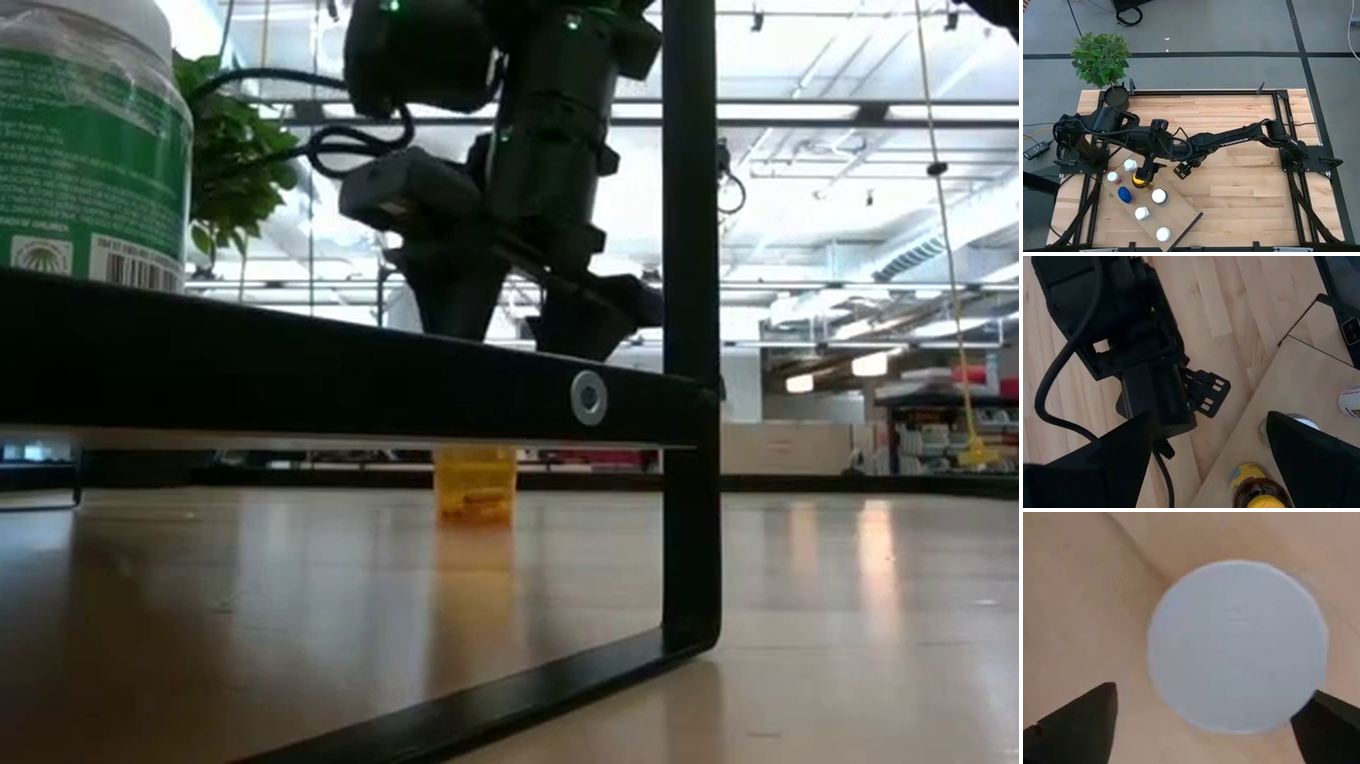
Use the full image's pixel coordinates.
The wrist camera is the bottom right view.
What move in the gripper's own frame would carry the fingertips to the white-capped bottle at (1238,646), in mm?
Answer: 5 mm to the right, then 26 mm up, then 21 mm back
